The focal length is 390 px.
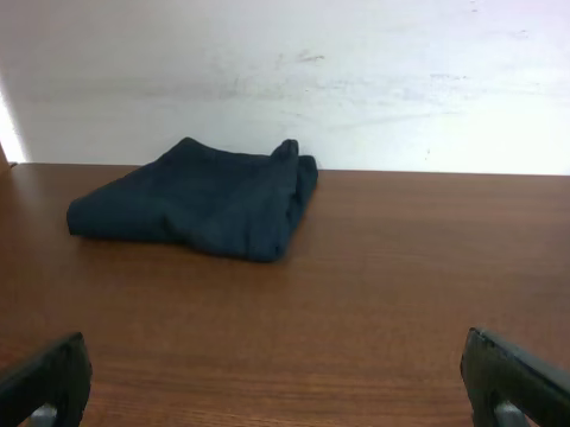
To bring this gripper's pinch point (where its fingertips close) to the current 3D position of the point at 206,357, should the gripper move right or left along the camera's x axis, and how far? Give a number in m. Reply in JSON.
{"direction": "left", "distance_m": 0.061}

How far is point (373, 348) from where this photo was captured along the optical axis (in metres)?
0.31

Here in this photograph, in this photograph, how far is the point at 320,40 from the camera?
539mm

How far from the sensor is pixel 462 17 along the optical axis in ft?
1.66

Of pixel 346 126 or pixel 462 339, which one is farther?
pixel 346 126

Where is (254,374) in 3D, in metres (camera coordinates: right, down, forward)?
(-0.023, 0.122, 0.291)

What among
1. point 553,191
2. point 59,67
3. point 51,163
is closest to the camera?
point 553,191

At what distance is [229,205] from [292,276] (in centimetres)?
11.6

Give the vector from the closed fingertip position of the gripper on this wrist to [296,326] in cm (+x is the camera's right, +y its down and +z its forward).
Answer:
(1.2, 6.4, 23.9)

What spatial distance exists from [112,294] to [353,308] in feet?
0.77

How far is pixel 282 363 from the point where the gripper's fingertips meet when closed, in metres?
0.22

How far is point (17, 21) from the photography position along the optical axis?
1.906 feet

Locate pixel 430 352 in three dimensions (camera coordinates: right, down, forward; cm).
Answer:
(11.6, 11.1, 30.7)

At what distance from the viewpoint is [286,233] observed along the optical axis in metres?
0.43

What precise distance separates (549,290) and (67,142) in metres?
0.73

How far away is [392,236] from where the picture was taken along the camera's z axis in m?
0.46

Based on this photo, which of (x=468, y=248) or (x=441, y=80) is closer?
(x=468, y=248)

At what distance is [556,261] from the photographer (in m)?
0.41

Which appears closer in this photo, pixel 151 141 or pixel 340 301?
pixel 340 301

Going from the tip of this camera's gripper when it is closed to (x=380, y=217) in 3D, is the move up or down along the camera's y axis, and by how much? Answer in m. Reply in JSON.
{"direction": "up", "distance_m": 0.029}

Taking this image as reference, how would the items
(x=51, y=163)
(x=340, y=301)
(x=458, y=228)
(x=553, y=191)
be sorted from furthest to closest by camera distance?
(x=51, y=163), (x=553, y=191), (x=458, y=228), (x=340, y=301)

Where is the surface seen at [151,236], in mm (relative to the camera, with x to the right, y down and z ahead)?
(-154, 27, 443)

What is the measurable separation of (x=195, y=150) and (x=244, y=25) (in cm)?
19.2

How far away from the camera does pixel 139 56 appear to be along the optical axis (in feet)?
1.90

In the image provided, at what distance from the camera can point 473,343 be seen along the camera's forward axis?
0.299ft

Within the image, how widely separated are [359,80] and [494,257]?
1.000 feet

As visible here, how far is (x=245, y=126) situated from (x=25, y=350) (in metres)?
0.42
